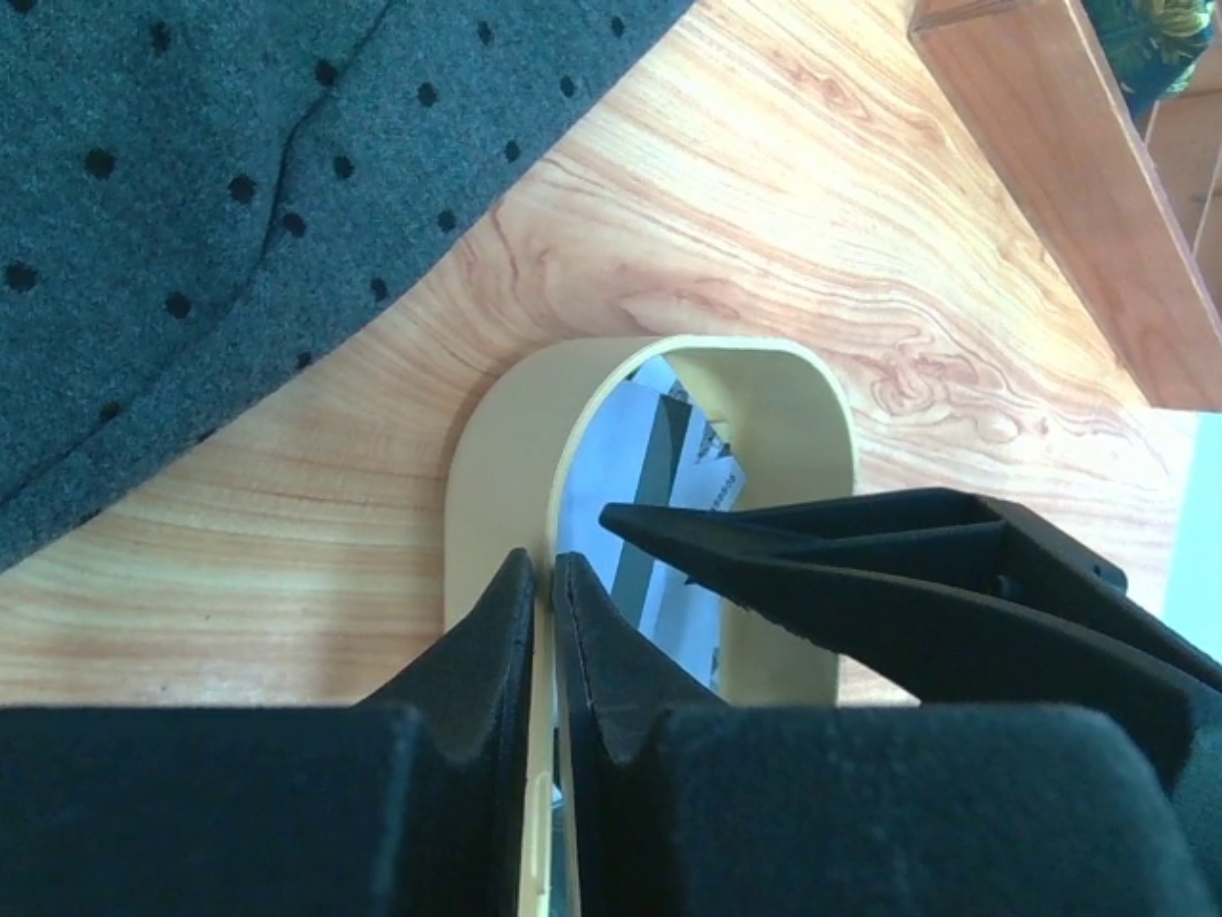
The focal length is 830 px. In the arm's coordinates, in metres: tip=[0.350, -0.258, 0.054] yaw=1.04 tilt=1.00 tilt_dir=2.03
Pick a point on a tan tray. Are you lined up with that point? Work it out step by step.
Tan tray: pixel (762, 386)
Where the gripper would land if it went straight down: (450, 541)
Offset right in the picture ≈ 0.089 m
Offset up in the picture ≈ 0.034 m
Picture right, in the arm's axes = (cos(yaw), sin(yaw)) = (cos(1.04), sin(1.04)) = (0.506, 0.862)
Picture up, in the arm's axes = (-sin(yaw), cos(yaw)) = (-0.862, 0.506)
Move = offset right × picture right + offset up × picture up = 0.089 × (0.506, 0.862) + 0.034 × (-0.862, 0.506) = (0.016, 0.094) m
Goal = tip + move = (0.350, -0.258) + (0.016, 0.094) = (0.366, -0.164) m
Length of the move = √(0.016² + 0.094²) = 0.095 m
Lined up (within 0.02 m)? 0.095 ≥ 0.02, so no
